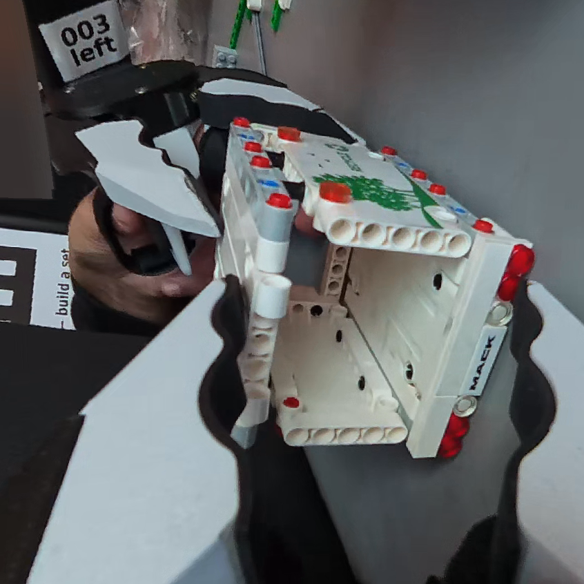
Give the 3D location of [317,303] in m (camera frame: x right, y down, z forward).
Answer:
(0.012, 0.006, 0.216)

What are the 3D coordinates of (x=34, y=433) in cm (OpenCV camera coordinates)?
(-10.9, 6.5, 26.1)

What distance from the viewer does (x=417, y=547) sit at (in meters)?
0.192

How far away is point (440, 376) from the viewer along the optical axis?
0.499 ft

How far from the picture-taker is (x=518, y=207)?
0.491 ft

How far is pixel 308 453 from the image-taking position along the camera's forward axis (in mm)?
301

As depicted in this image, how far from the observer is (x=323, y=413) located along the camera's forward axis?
0.555 ft

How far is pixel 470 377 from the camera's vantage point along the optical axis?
153 millimetres

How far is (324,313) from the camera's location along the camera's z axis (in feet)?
0.702

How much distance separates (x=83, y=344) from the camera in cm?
33.5

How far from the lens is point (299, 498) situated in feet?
0.903
